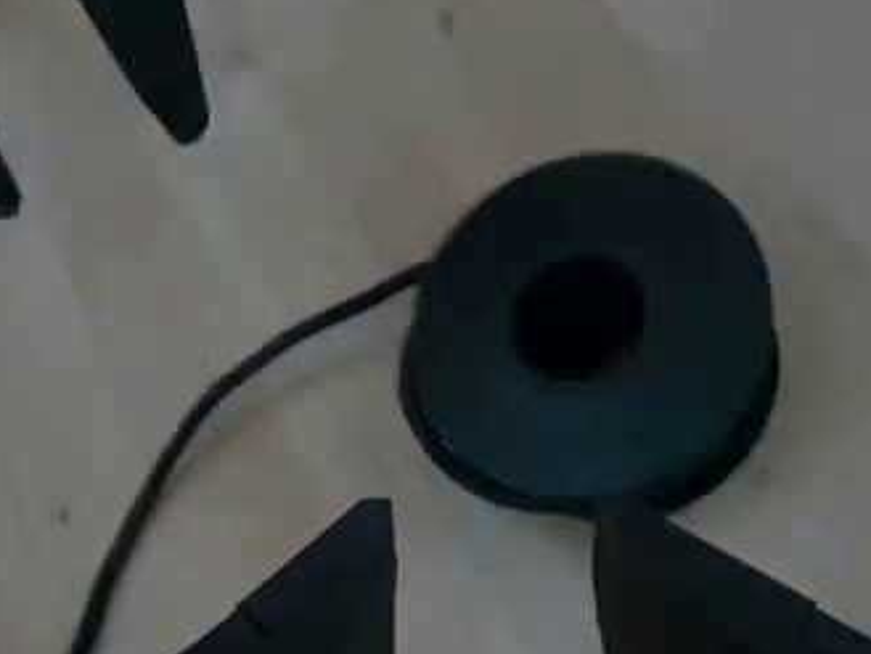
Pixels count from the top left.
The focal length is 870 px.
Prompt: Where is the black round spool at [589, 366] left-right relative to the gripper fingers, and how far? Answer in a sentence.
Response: The lateral offset of the black round spool at [589, 366] from the gripper fingertips is 22 millimeters to the right.

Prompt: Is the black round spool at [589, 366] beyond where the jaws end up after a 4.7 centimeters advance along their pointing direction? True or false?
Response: true

